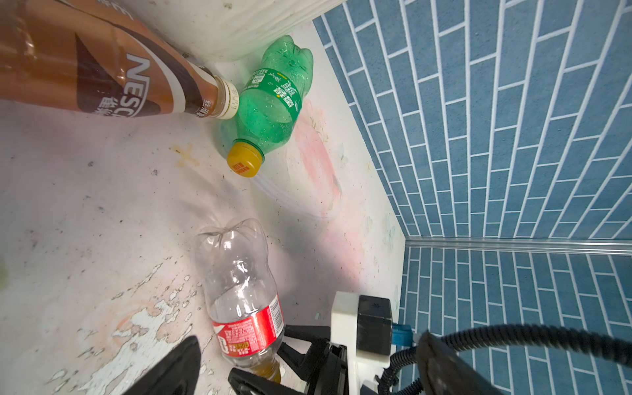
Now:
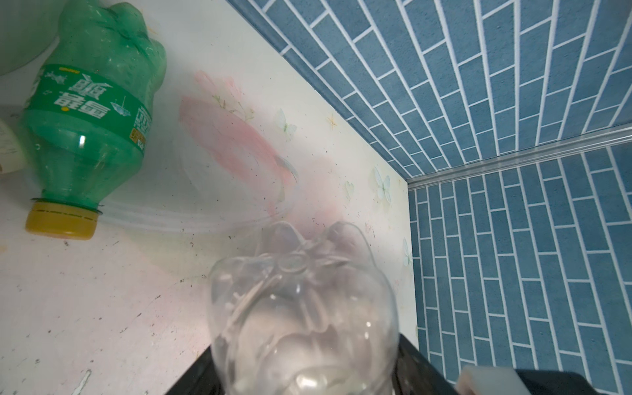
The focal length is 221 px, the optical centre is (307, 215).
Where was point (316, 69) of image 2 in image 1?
[367, 125]
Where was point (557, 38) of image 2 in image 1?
[540, 159]
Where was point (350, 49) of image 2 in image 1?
[398, 120]
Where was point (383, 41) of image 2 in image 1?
[424, 122]
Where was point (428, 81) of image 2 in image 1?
[446, 160]
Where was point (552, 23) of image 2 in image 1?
[539, 149]
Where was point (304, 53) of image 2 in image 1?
[363, 110]
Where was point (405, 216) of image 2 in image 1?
[399, 266]
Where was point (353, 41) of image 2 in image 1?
[402, 115]
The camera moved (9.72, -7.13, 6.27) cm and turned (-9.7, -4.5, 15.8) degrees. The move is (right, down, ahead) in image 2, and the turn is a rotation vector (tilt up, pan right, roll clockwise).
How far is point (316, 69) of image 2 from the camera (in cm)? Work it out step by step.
In image 1: (367, 125)
Lens distortion: small, but non-square pixels can throw off triangulation
Depth by eye ≈ 43.1 cm
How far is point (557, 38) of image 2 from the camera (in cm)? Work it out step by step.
In image 1: (540, 159)
Lens distortion: small, but non-square pixels can throw off triangulation
Depth by eye ≈ 35.3 cm
